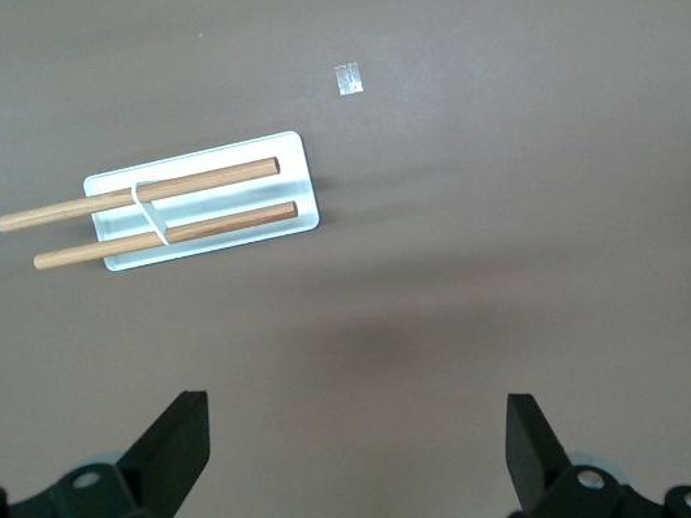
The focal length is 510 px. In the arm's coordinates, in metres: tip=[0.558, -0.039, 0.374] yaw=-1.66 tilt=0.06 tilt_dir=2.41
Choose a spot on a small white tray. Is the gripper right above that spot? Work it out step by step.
Small white tray: at (290, 185)
Going straight down, the gripper lands at: (394, 221)
Error right in the picture ≈ -0.110 m
Error up in the picture ≈ 0.041 m
Picture right, in the arm's axes = (cos(yaw), sin(yaw)) = (cos(-1.66), sin(-1.66)) = (-0.089, -0.996)
Picture up, in the arm's axes = (-sin(yaw), cos(yaw)) = (0.996, -0.089)
Move = error right × picture right + error up × picture up = -0.110 × (-0.089, -0.996) + 0.041 × (0.996, -0.089) = (0.051, 0.106) m
Goal = tip + move = (0.558, -0.039) + (0.051, 0.106) = (0.609, 0.067) m
Length of the move = √(0.051² + 0.106²) = 0.118 m
Lined up (within 0.02 m)? 0.118 ≥ 0.02, so no
